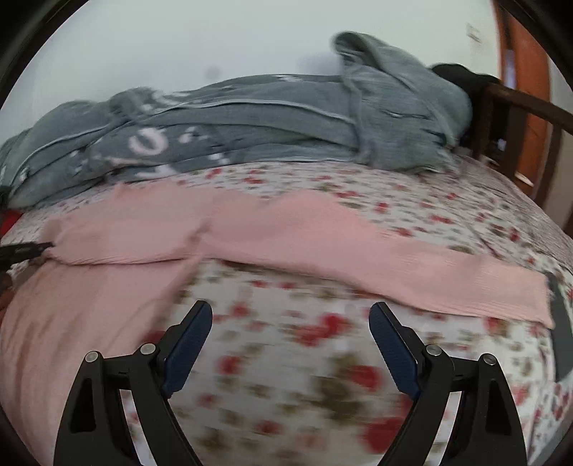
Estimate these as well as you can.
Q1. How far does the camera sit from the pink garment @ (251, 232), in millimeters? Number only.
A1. 223

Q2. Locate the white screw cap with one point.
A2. White screw cap not found.

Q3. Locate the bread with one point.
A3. Not visible.

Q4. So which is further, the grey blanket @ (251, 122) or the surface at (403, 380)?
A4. grey blanket @ (251, 122)

